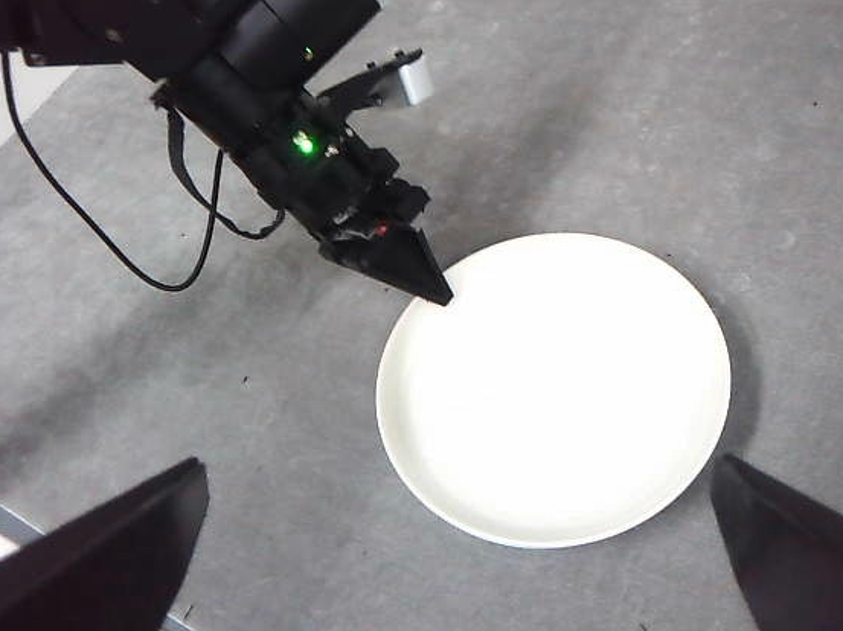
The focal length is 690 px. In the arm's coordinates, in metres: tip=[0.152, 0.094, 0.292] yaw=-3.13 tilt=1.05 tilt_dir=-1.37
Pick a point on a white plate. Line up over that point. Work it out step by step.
White plate: pixel (554, 386)
Going straight down, the gripper lands: below the image
Error right in the image ≈ -0.022 m
Error up in the image ≈ 0.173 m
Image right, in the arm's axes = (cos(yaw), sin(yaw)) = (cos(-3.13), sin(-3.13)) = (-1.000, -0.012)
Image up, in the arm's axes = (-sin(yaw), cos(yaw)) = (0.012, -1.000)
Move = error right * image right + error up * image up = -0.022 * (-1.000, -0.012) + 0.173 * (0.012, -1.000) = (0.024, -0.173) m
New position = tip + move = (0.152, 0.094) + (0.024, -0.173) = (0.176, -0.079) m
Length of the move = sqrt(0.024^2 + (-0.173)^2) = 0.175 m
Already lined up (within 0.02 m)? 0.175 >= 0.02, so no
